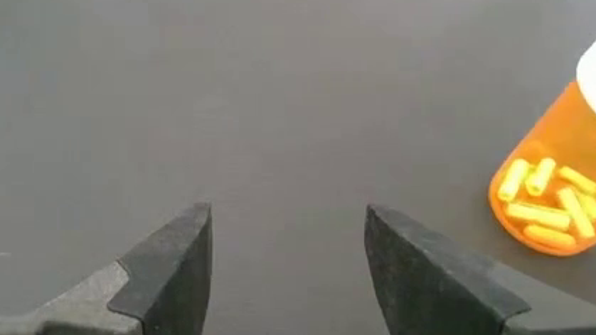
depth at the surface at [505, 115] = 20.7 cm
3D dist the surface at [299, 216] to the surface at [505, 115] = 10.5 cm
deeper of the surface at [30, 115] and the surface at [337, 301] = the surface at [30, 115]
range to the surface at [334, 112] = 19.6 cm
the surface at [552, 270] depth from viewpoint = 16.8 cm
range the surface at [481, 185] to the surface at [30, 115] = 17.9 cm
